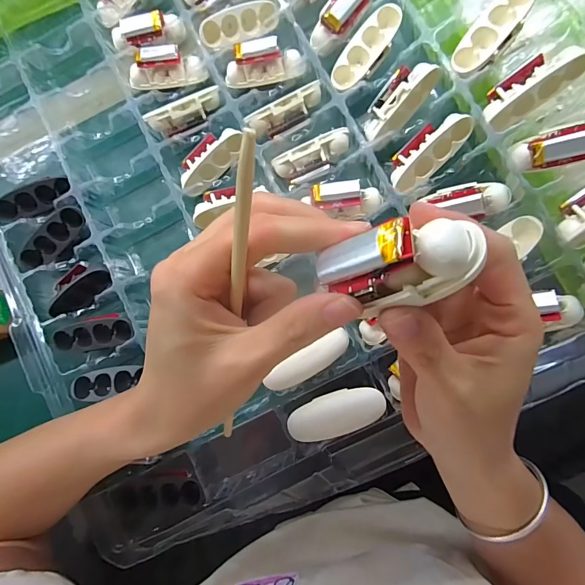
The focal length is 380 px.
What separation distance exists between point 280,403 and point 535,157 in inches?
9.19

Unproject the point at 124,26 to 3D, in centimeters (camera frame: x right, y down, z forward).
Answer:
(-13.9, -22.0, 31.3)

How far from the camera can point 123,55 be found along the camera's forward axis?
1.026 ft

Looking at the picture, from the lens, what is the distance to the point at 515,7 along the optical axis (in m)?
0.247

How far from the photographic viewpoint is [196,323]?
13.9 centimetres

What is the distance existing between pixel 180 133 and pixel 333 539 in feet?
1.150

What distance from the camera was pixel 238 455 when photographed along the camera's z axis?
0.294 meters

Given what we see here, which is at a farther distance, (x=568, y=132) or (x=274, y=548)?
(x=274, y=548)

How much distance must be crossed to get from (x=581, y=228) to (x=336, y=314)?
0.199 meters

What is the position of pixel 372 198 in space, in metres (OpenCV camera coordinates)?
(0.059, -0.070, 0.280)

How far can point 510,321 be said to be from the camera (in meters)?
0.147

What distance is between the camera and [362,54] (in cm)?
28.8

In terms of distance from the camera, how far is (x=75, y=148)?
33.8 cm

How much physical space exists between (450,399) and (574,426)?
3.520 feet

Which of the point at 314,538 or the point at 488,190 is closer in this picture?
the point at 488,190

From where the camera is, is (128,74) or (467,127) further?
(128,74)

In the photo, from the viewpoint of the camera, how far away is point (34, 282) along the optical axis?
0.993 feet

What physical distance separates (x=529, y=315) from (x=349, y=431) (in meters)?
0.149

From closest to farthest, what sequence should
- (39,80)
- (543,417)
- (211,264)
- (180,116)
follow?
(211,264), (180,116), (39,80), (543,417)

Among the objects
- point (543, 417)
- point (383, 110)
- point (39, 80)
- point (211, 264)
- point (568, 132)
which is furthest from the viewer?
point (543, 417)

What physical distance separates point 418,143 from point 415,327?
0.183 metres

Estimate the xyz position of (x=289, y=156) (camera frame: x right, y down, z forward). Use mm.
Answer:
(-2, -104, 290)

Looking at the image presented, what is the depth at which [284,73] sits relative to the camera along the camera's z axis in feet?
0.986
